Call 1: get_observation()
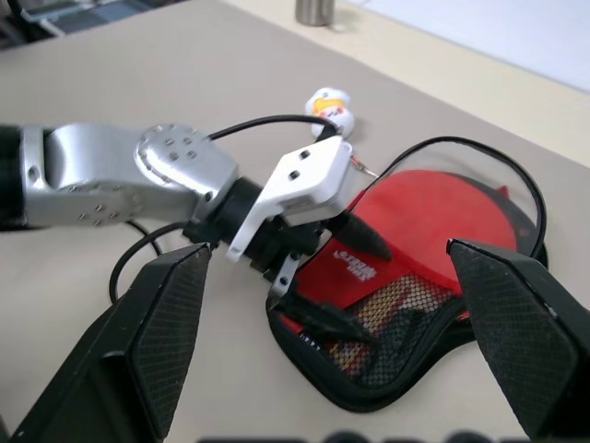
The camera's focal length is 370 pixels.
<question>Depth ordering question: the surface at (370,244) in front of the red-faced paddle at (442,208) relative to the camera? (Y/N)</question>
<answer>Y</answer>
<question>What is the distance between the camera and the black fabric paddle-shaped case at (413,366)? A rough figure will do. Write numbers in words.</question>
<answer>Twenty-six centimetres</answer>
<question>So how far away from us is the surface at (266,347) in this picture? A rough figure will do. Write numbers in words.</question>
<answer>Twenty-six centimetres</answer>
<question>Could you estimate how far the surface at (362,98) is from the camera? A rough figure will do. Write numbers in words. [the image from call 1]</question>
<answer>Fifty centimetres</answer>
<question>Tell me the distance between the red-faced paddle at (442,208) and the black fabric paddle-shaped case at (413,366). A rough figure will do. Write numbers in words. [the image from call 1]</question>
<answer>Sixteen centimetres</answer>
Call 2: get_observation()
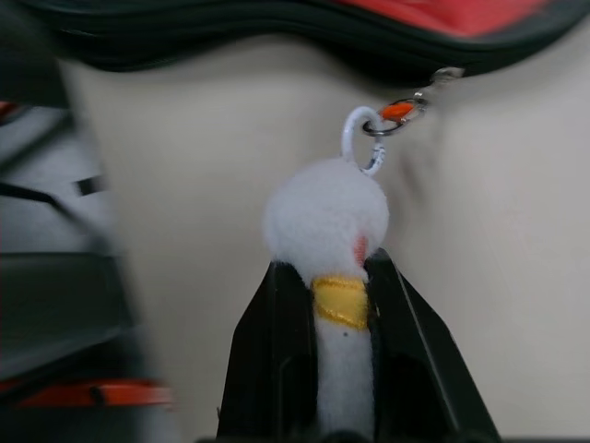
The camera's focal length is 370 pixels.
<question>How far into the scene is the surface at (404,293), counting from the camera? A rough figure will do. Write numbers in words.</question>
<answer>Seven centimetres</answer>
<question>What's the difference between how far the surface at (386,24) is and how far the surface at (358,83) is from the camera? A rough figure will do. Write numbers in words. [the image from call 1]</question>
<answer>Fifteen centimetres</answer>
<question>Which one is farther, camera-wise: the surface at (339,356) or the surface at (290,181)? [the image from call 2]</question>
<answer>The surface at (290,181)</answer>
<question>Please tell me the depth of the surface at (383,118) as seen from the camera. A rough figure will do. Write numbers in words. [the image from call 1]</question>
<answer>Forty-seven centimetres</answer>
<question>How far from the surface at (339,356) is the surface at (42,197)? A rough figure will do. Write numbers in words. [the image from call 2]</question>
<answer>One hundred three centimetres</answer>
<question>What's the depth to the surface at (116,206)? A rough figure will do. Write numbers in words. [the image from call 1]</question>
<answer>Twenty-two centimetres</answer>
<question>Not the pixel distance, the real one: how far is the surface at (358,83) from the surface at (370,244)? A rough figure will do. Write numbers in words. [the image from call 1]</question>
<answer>Thirty-two centimetres</answer>
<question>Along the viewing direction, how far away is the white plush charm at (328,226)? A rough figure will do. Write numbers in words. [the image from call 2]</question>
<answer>Seven centimetres</answer>
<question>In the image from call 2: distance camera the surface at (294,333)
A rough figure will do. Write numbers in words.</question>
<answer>Six centimetres</answer>
